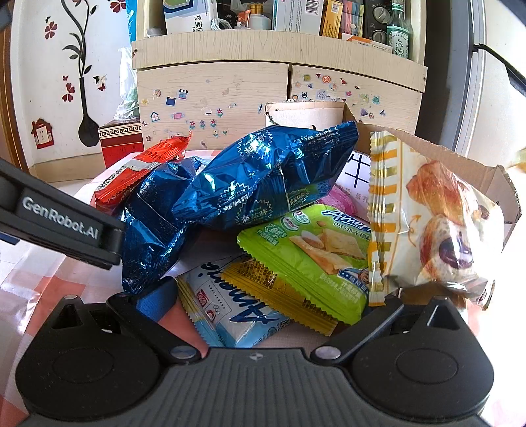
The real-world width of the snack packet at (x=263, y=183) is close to 41 millimetres.
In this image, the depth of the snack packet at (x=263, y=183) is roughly 96 millimetres.
